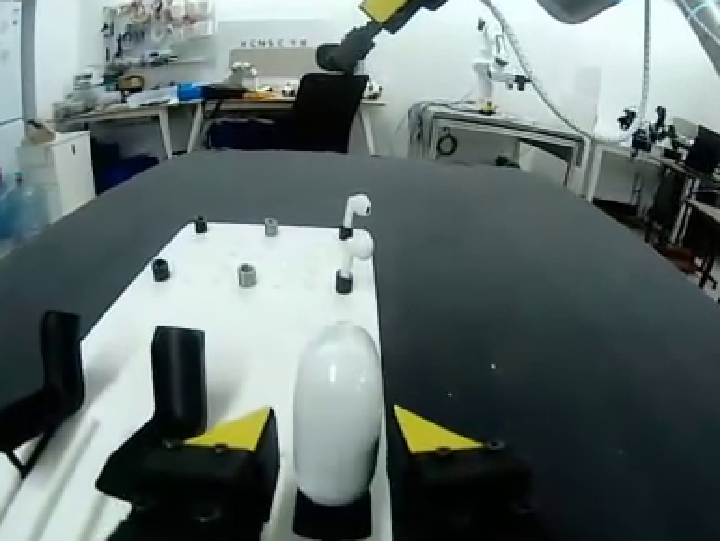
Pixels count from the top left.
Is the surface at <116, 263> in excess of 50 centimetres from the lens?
no
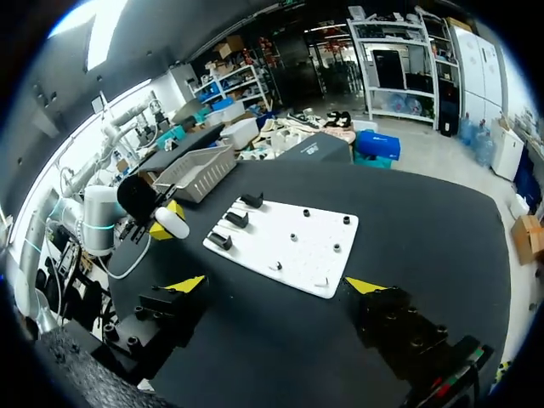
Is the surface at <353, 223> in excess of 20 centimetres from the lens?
yes
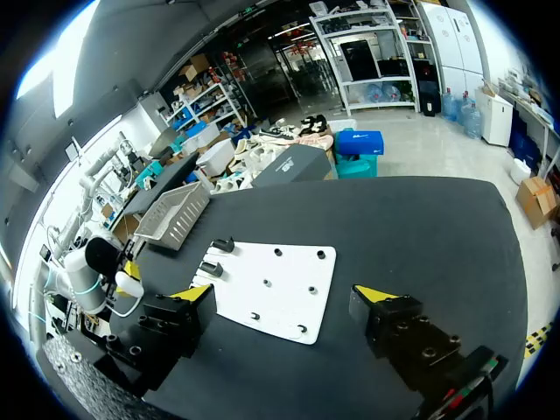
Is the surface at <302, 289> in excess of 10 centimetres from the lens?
yes
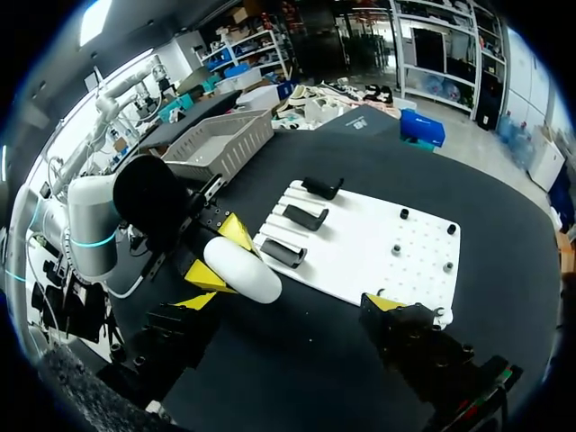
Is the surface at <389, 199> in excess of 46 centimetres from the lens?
no
